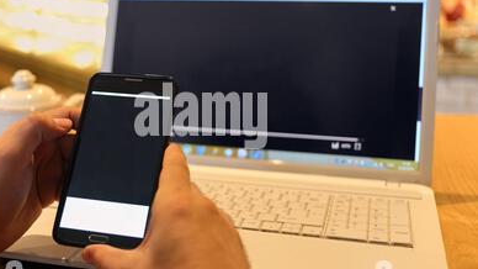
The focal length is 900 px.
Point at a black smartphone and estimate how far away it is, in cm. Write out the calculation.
Location: (116, 161)
Endpoints: (90, 243), (141, 75)
Apparent span = sqrt((141 - 90)^2 + (243 - 75)^2) = 176 px
Actual span: about 15.4 cm
Depth = focal length * actual span / apparent span = 900 * 15.4 / 176 = 78.8 cm
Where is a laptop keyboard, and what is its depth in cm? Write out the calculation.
Location: (313, 212)
Endpoints: (200, 188), (409, 225)
Apparent span = sqrt((409 - 200)^2 + (225 - 188)^2) = 212 px
Actual span: about 20.4 cm
Depth = focal length * actual span / apparent span = 900 * 20.4 / 212 = 86.6 cm
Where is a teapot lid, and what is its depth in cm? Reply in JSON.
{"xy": [25, 94], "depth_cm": 99.5}
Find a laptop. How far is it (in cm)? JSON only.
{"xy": [312, 121], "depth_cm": 95.7}
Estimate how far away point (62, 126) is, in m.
0.819
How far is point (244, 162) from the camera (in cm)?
98.1
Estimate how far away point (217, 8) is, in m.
0.993
